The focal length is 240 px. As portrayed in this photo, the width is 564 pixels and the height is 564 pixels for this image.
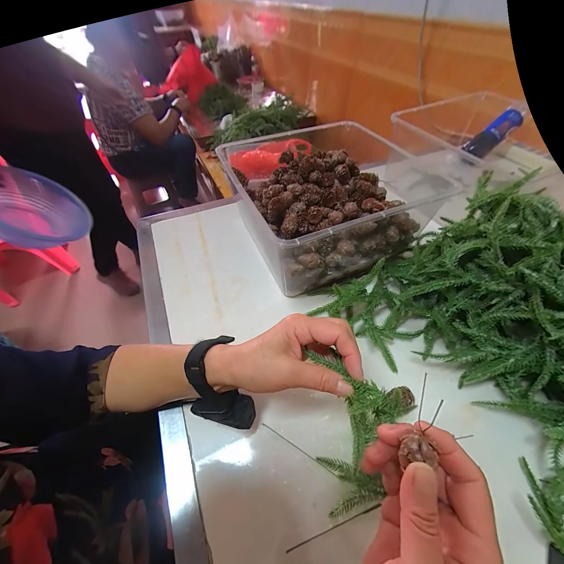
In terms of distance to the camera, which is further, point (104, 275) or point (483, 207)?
point (104, 275)

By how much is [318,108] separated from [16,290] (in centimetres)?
230.3

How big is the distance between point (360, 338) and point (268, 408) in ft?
0.53

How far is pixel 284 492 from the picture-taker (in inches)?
9.94

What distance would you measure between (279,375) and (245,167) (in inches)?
39.82

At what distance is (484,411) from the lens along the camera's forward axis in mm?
296

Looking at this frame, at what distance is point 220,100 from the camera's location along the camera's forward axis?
1.48 m

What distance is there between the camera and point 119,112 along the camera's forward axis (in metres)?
1.11

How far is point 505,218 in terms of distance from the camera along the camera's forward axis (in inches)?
12.23

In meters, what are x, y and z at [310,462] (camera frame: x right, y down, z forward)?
(0.032, 0.199, 0.266)

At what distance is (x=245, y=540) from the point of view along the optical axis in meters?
0.23

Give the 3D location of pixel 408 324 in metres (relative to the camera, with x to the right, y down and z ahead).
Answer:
(0.195, 0.066, 0.370)

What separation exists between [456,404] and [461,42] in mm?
1051

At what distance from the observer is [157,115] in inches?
59.29

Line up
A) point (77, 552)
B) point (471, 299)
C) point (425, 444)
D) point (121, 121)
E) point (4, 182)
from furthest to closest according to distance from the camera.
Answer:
point (121, 121) → point (4, 182) → point (471, 299) → point (77, 552) → point (425, 444)

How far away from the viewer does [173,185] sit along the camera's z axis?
6.232ft

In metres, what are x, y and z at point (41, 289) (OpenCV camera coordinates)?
(-1.442, 0.043, 1.448)

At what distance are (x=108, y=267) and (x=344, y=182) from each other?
4.253 feet

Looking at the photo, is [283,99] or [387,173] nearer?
[387,173]

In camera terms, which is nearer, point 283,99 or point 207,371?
point 207,371

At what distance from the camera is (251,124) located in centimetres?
117.9

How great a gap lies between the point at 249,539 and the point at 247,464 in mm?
58

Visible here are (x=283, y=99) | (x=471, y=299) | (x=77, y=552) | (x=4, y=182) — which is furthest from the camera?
(x=283, y=99)
